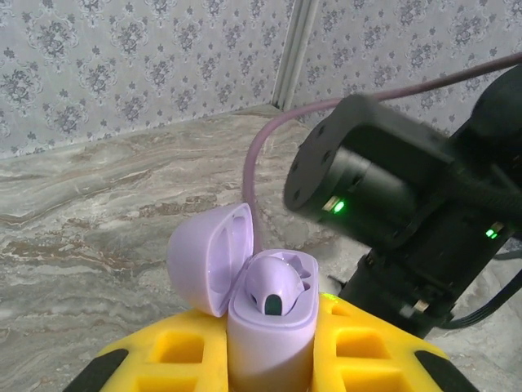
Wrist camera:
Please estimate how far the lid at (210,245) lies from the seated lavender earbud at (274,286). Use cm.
1.6

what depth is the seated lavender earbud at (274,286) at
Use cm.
6.8

